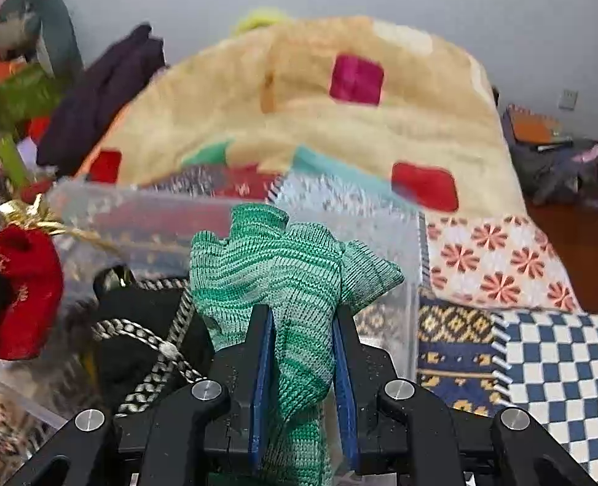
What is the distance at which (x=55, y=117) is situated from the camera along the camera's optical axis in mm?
723

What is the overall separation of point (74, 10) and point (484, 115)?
5.692ft

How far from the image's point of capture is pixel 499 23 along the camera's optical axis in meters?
1.118

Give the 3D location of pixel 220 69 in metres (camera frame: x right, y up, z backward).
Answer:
(-0.144, 0.315, -0.634)

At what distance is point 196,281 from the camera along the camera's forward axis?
137 millimetres

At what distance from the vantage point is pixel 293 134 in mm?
505

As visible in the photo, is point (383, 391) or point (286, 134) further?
point (286, 134)

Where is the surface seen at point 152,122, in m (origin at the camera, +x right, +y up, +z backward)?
(-0.272, 0.220, -0.641)

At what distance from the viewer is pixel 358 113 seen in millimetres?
552

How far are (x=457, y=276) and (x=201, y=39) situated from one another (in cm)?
144.9

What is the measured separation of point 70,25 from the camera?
1284mm

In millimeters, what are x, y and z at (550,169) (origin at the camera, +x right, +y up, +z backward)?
(857, 238, -1069)

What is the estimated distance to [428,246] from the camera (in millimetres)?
370

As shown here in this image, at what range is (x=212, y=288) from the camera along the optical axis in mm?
133

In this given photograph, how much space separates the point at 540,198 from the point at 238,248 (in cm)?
133.3

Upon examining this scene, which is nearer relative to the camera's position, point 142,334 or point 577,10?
point 142,334

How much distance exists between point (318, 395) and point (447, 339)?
16.3 centimetres

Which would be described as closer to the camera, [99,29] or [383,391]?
[383,391]

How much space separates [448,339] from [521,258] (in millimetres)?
181

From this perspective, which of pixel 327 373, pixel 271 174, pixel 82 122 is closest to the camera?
pixel 327 373

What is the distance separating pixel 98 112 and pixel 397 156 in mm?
617

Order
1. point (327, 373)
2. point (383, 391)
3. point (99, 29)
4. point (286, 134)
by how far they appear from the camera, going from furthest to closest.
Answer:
point (99, 29), point (286, 134), point (327, 373), point (383, 391)

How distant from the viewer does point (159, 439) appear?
63mm
